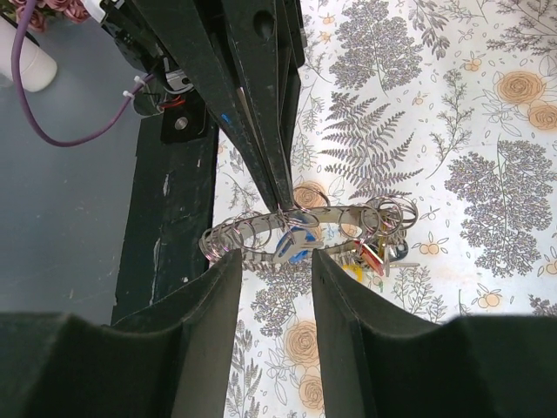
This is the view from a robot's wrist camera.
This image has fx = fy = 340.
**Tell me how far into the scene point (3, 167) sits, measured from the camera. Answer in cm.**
About 58.3 cm.

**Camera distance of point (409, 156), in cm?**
About 34.9 cm.

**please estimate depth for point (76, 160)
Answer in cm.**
About 52.4 cm.

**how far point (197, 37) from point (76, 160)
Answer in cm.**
About 48.6 cm.

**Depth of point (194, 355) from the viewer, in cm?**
About 6.9 cm.

